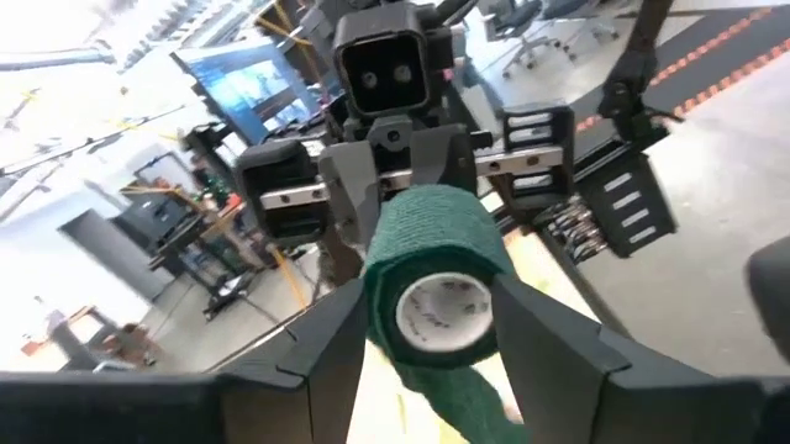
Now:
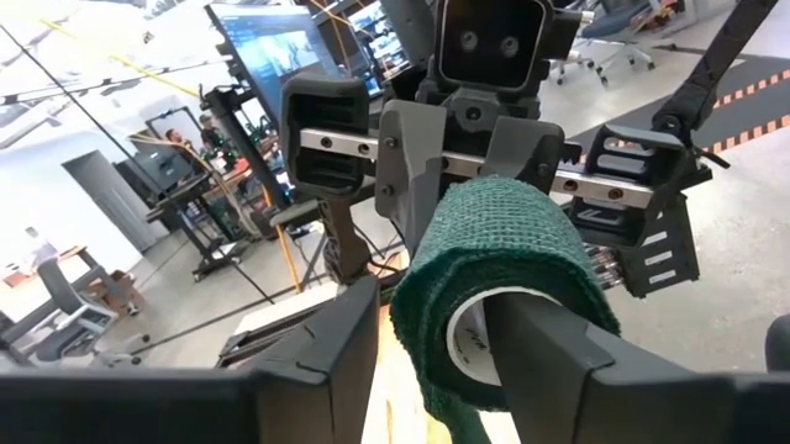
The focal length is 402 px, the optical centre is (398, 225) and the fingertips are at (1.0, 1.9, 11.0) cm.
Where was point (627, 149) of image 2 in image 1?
[530, 121]
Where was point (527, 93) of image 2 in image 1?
[434, 102]
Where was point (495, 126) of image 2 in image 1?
[411, 142]
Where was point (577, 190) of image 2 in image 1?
[500, 168]
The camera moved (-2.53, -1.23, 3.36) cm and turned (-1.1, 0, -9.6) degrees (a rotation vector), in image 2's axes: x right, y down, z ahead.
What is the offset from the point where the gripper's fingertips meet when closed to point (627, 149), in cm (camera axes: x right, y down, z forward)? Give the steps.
Same point in image 1: (530, 121)
Lens distortion: small
Without the rotation = (530, 121) rotated by (1.1, 0, 9.6) degrees = (547, 136)
Shift in x = 547 - 627 = -80 px
Pixels from centre = 547 - 398 = 149 px
Depth = (focal length * move right - pixels from centre * move ahead) / shift = (402 * (-2.53) - 149 * 3.36) / (-80) = (-1017.06 - 500.64) / (-80) = -1517.7 / (-80) = 19.0 cm
Right of the camera ~ 11.0 cm
Down from the camera ~ -3.6 cm
From the fingertips = (right, down, depth) - fingertips = (11.0, -3.6, 19.0) - (1.0, 1.9, 11.0) = (10.0, -5.5, 8.0) cm
Is that point where the fingertips would close? no
